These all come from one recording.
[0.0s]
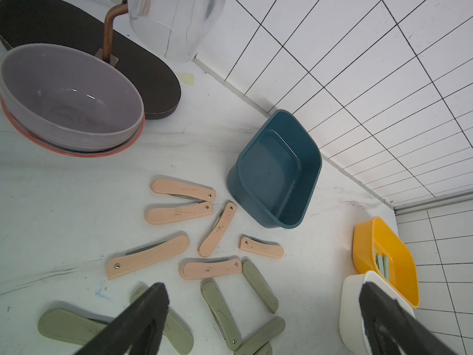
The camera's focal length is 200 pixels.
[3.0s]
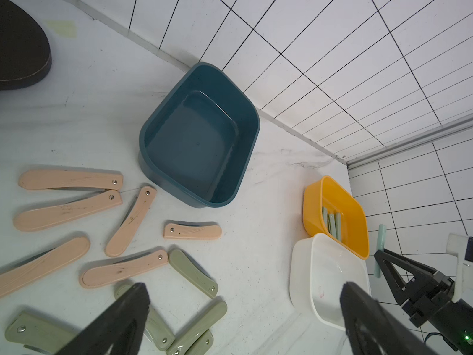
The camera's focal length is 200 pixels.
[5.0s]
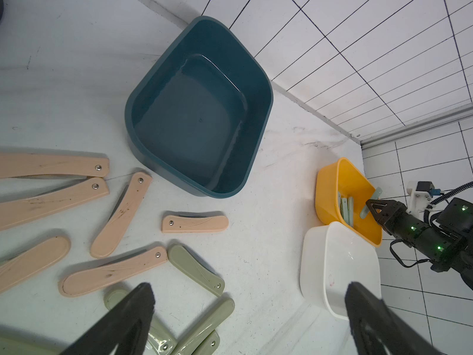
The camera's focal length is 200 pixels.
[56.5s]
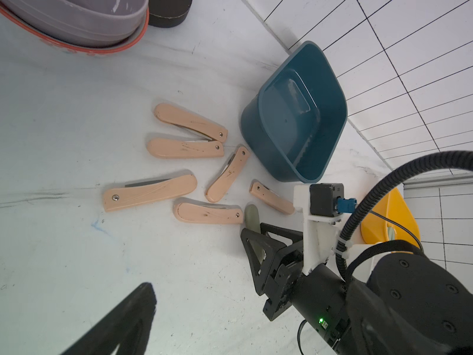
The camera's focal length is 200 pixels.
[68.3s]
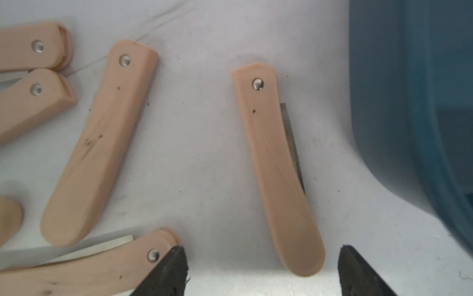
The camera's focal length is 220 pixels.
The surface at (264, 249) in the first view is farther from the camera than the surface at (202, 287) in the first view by 7 cm.
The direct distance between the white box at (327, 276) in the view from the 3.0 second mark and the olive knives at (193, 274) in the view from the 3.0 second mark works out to 37 cm.
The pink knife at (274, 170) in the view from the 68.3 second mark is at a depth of 10 cm.
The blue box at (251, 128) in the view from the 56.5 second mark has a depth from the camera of 29 cm.
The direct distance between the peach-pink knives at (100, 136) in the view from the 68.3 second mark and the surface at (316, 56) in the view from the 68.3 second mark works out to 11 cm.
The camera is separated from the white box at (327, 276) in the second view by 51 cm.
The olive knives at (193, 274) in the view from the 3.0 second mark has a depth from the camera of 30 cm.
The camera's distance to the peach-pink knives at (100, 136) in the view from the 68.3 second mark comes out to 11 cm.
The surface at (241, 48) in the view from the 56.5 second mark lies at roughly 35 cm from the camera.
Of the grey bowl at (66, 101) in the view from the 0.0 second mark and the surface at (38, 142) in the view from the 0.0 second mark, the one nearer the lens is the surface at (38, 142) in the view from the 0.0 second mark.
